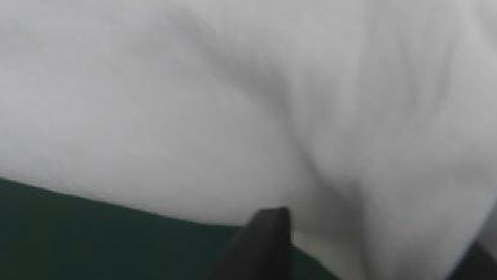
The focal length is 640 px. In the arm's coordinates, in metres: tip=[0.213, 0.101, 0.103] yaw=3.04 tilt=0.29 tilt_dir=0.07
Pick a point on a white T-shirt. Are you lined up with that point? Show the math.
White T-shirt: pixel (347, 14)
Going straight down, the gripper lands at: (361, 219)
Offset right in the image ≈ -0.007 m
Offset up in the image ≈ 0.040 m
Image right, in the arm's axes = (cos(yaw), sin(yaw)) = (cos(3.04), sin(3.04)) = (-0.995, 0.101)
Image up, in the arm's axes = (-sin(yaw), cos(yaw)) = (-0.101, -0.995)
Move = offset right * image right + offset up * image up = -0.007 * (-0.995, 0.101) + 0.040 * (-0.101, -0.995) = (0.003, -0.041) m
New position = tip + move = (0.213, 0.101) + (0.003, -0.041) = (0.216, 0.060) m
Distance to move = sqrt(0.003^2 + (-0.041)^2) = 0.041 m
Lined up (within 0.02 m)? 0.041 >= 0.02, so no
